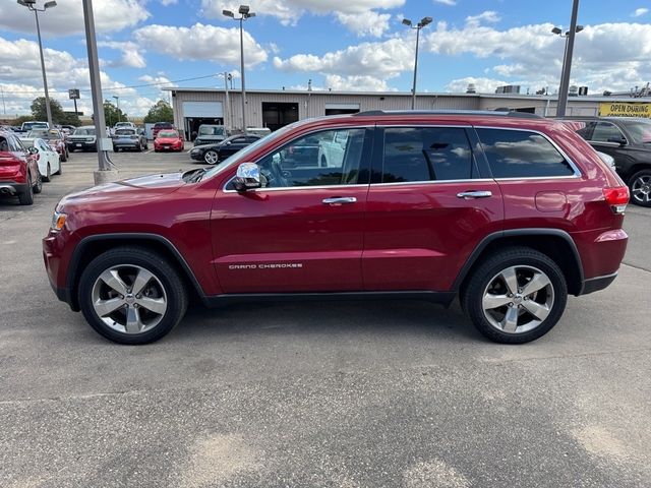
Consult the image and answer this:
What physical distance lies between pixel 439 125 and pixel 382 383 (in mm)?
1985

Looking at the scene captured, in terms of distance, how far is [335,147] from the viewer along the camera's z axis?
3812mm

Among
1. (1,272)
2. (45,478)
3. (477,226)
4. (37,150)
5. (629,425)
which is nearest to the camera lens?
(45,478)

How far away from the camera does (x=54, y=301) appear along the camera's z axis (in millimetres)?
4812

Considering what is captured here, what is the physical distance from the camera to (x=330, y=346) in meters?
3.86

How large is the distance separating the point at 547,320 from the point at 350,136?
2120mm

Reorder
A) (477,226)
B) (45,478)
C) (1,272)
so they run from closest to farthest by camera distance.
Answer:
(45,478) → (477,226) → (1,272)

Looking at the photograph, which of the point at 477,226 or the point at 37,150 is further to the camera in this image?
the point at 37,150

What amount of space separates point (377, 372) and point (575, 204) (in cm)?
194

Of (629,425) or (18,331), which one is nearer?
(629,425)

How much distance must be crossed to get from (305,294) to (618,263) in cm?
251

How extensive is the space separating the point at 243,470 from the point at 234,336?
165 centimetres

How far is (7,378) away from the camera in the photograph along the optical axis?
11.0 ft

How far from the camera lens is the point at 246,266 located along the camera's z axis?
12.0 ft

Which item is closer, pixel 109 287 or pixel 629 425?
pixel 629 425

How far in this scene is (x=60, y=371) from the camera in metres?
3.44

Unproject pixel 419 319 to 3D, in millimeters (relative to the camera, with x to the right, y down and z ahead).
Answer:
(853, 687, 4422)

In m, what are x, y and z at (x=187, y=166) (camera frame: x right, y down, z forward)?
(-6.35, -3.58, 22.47)

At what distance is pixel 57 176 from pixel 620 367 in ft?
60.0

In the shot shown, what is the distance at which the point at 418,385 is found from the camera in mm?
3275

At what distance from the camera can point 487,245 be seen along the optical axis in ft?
12.3

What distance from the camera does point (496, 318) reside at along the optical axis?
390 cm

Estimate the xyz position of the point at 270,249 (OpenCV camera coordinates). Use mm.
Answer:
(-413, 42, 3631)
